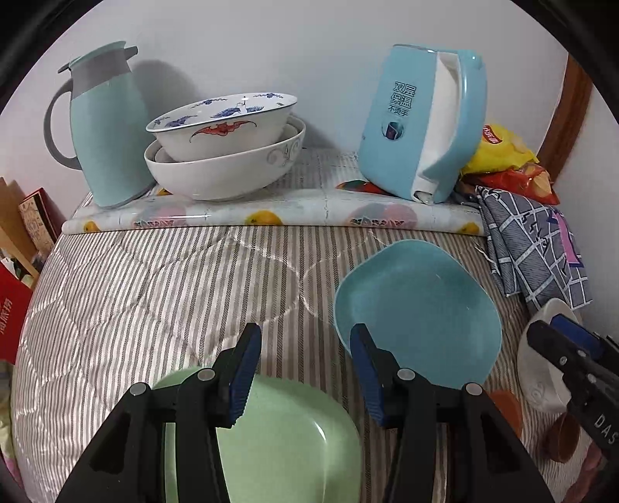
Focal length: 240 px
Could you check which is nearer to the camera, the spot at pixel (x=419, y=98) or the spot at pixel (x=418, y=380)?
The spot at pixel (x=418, y=380).
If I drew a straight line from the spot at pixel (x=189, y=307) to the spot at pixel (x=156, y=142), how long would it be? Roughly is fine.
0.21 m.
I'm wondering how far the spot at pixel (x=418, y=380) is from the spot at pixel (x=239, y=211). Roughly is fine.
0.21 m.
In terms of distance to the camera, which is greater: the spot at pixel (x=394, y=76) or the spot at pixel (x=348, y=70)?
The spot at pixel (x=348, y=70).
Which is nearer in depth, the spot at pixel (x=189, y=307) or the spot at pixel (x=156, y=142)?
The spot at pixel (x=189, y=307).
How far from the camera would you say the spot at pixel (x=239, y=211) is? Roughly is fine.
0.23 m.
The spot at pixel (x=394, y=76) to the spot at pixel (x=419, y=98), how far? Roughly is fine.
0.04 m.
